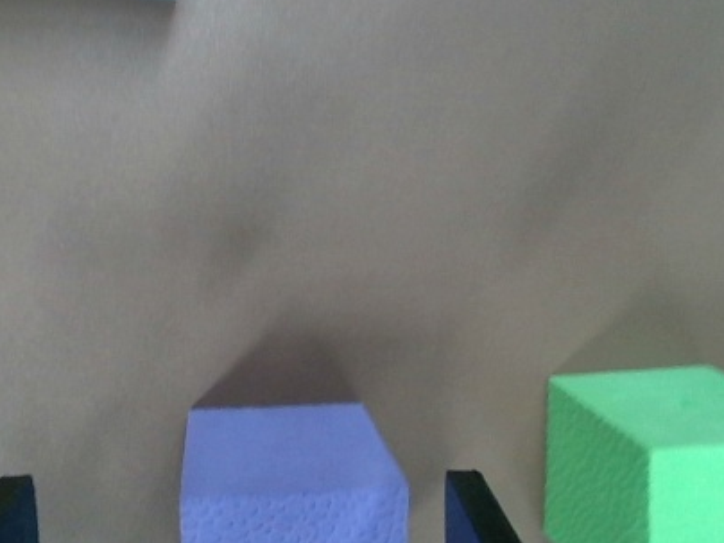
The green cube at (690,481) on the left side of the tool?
no

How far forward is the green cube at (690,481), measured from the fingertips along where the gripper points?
The green cube at (690,481): 23 mm.

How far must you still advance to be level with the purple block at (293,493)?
Approx. 15 mm.

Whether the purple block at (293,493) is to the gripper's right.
yes

